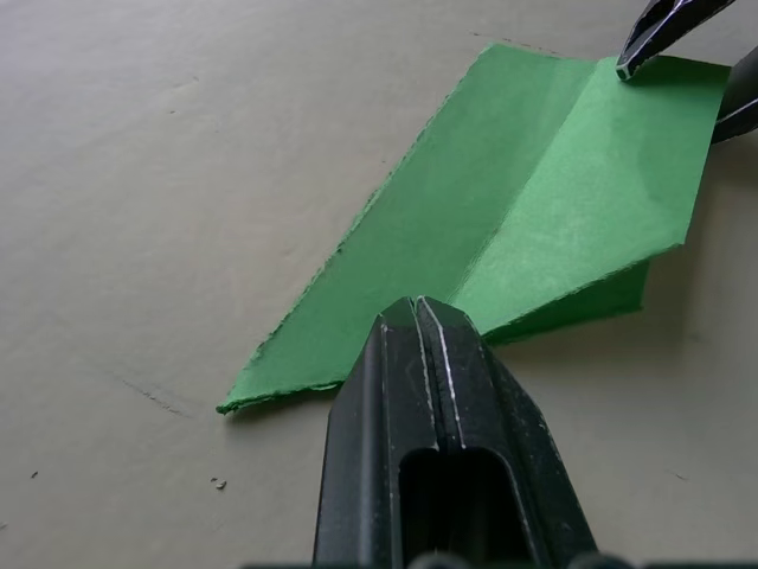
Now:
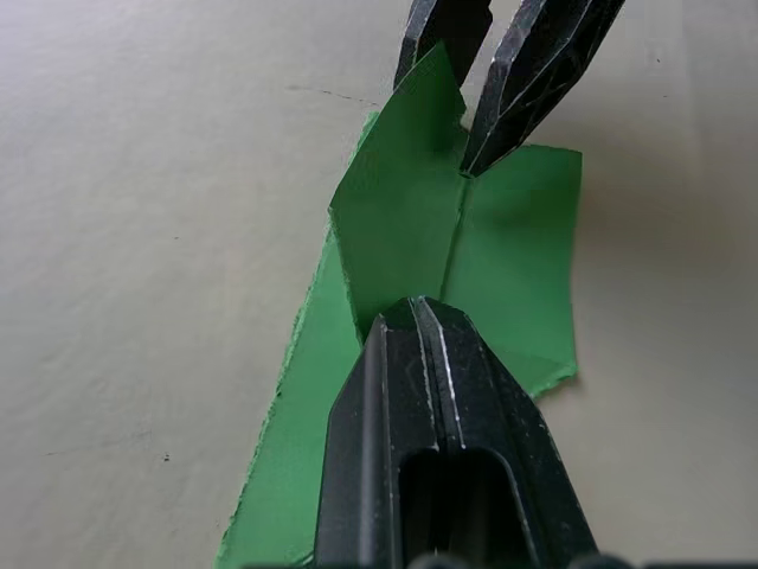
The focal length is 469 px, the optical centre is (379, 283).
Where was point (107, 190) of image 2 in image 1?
[312, 112]
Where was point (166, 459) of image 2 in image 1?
hidden
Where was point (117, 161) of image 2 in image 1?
[319, 88]
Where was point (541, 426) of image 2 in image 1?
on the gripper
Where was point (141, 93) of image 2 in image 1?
[335, 30]
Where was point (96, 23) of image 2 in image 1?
out of view
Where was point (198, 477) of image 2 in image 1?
hidden
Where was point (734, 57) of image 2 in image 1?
out of view
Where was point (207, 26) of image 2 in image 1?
out of view
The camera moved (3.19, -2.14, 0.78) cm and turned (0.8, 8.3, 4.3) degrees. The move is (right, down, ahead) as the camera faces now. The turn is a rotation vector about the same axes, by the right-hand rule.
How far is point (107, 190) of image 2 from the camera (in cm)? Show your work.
Same point in image 1: (312, 112)
Lens distortion: small
With the camera's turn undone = (312, 112) rotated by (-0.8, -8.3, -4.3) degrees = (228, 122)
Shift in x = 228 − 107 = 121 px
Pixels from centre = 228 − 379 = -151 px
Depth = (focal length × move right − pixels from centre × move ahead) / shift = (469 × 3.19 − (-151) × 0.78) / 121 = (1496.11 − (-117.78)) / 121 = 1613.89 / 121 = 13.3 cm
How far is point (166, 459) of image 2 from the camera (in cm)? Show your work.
Same point in image 1: hidden, so can't triangulate
Depth by eye ≈ 9.6 cm
